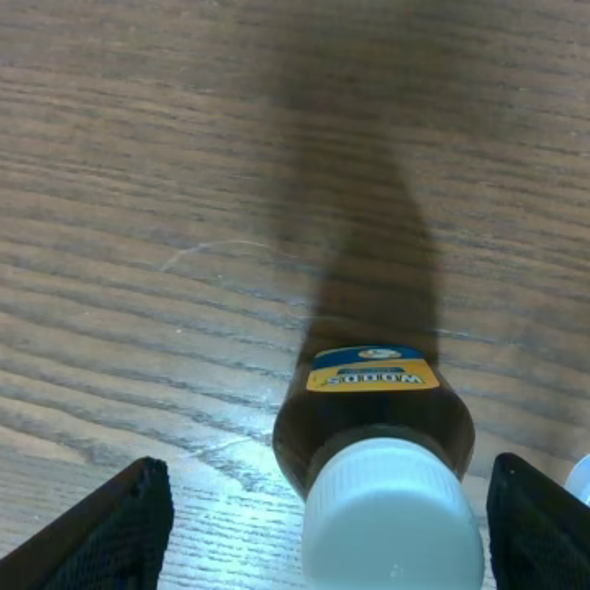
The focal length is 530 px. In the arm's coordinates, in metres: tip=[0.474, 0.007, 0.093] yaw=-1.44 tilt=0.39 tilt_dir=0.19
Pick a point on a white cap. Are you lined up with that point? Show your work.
White cap: pixel (394, 538)
Where the gripper would land: (319, 370)
Error right in the image ≈ 0.013 m
Error up in the image ≈ -0.001 m
Image right, in the arm's axes = (cos(yaw), sin(yaw)) = (cos(-1.44), sin(-1.44)) = (0.130, -0.991)
Image up, in the arm's axes = (-sin(yaw), cos(yaw)) = (0.991, 0.130)
Move = error right × image right + error up × image up = 0.013 × (0.130, -0.991) + (-0.001) × (0.991, 0.130) = (0.001, -0.013) m
Goal = tip + move = (0.474, 0.007) + (0.001, -0.013) = (0.475, -0.006) m
Distance to move = √(0.001² + (-0.013)²) = 0.013 m
Lined up (within 0.02 m)? 0.013 < 0.02, so yes
